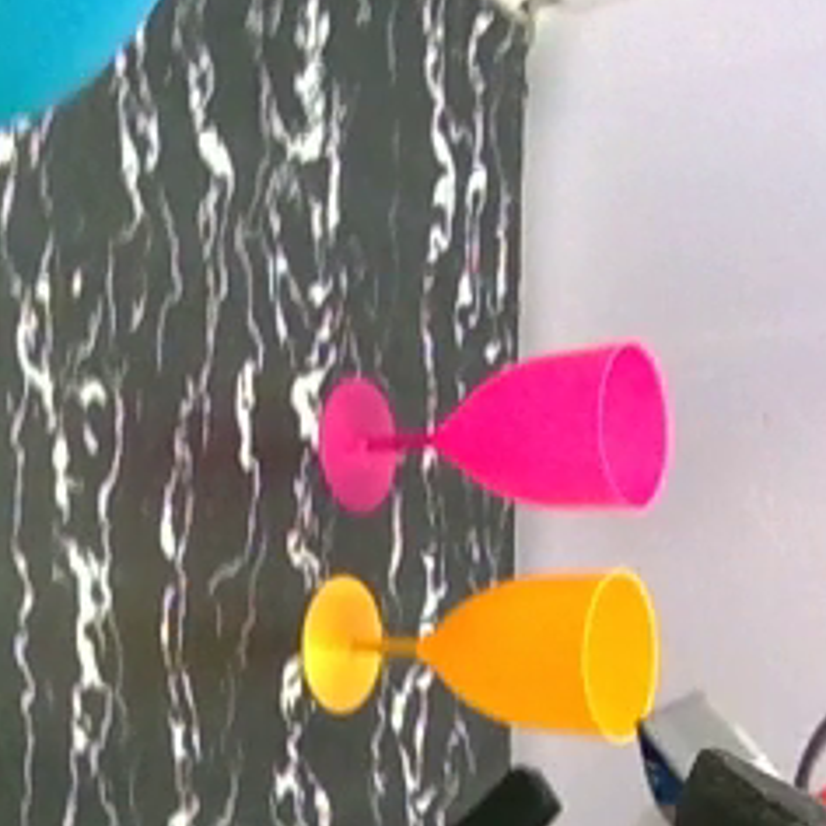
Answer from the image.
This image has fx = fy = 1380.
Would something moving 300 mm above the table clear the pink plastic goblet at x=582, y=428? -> Yes
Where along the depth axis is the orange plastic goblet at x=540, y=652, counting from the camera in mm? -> 649
